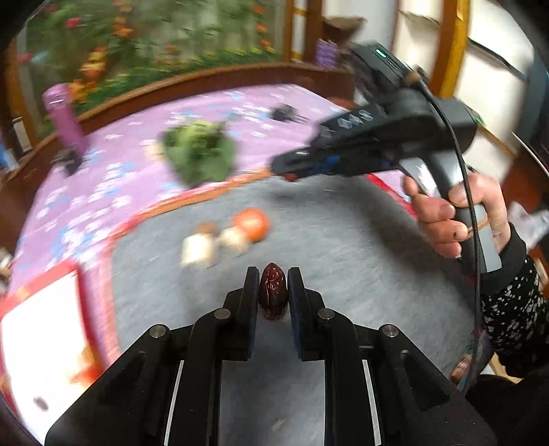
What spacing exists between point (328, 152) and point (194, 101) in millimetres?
563

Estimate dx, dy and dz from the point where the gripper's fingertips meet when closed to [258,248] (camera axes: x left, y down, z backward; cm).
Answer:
(1.3, -0.9, -9.3)

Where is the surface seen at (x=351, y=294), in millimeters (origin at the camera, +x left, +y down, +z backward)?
(-80, 69, -190)

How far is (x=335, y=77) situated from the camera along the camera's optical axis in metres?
1.262

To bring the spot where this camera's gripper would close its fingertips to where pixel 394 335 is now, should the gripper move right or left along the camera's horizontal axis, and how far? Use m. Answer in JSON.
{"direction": "right", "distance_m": 0.047}

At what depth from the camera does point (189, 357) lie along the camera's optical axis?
0.054 m

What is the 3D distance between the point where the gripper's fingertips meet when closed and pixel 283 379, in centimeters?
9.3

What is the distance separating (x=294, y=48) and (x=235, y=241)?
5.468 ft

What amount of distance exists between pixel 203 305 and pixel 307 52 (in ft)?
5.806

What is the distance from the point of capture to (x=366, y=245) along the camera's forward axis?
228 millimetres

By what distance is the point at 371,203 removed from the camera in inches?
10.74

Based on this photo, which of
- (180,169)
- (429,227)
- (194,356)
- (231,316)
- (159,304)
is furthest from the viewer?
(180,169)

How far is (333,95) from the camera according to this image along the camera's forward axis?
4.522ft

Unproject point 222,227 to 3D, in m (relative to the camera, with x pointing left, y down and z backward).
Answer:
(0.056, 0.003, -0.237)

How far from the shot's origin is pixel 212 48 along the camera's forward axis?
95.2 cm

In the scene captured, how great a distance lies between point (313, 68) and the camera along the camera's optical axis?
118.7 centimetres

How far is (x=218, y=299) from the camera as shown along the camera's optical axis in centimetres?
18.5

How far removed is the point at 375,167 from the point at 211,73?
127.5 cm

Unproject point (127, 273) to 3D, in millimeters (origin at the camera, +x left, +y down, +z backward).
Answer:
(159, 54, -189)

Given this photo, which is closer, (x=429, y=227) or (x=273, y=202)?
(x=429, y=227)

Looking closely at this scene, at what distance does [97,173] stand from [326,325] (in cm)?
48.1

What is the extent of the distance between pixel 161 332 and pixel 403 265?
0.804 ft

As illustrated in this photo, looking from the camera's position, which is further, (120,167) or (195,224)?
(120,167)

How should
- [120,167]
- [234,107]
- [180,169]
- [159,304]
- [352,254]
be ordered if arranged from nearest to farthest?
[159,304], [352,254], [180,169], [120,167], [234,107]

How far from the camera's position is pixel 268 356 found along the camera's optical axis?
15.2 centimetres

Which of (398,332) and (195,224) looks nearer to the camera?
(398,332)

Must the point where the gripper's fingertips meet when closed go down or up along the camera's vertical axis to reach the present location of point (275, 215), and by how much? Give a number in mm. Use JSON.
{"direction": "up", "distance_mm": 46}
